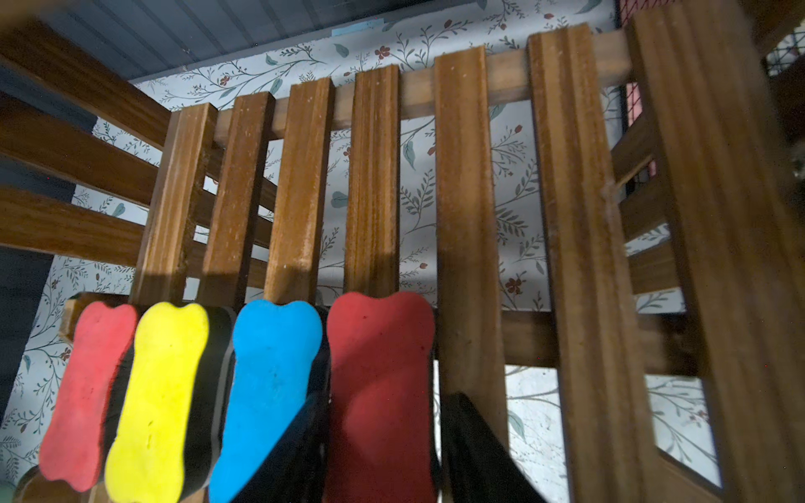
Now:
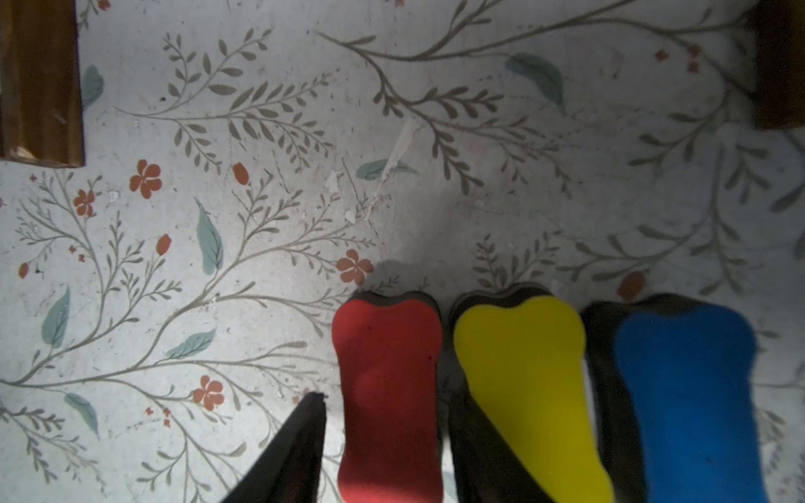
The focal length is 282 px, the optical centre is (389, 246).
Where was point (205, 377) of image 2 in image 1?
out of view
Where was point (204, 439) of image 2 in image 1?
out of view
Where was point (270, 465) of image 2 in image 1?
on the gripper
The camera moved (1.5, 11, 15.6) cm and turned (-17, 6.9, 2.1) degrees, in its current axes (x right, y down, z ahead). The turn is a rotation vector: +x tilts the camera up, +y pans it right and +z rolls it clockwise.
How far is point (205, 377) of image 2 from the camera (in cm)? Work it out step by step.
Match in image 1: out of view, so can't triangulate
Depth by eye ≈ 13.1 cm
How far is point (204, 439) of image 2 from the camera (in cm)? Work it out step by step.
Match in image 1: out of view, so can't triangulate
Depth by eye ≈ 13.2 cm
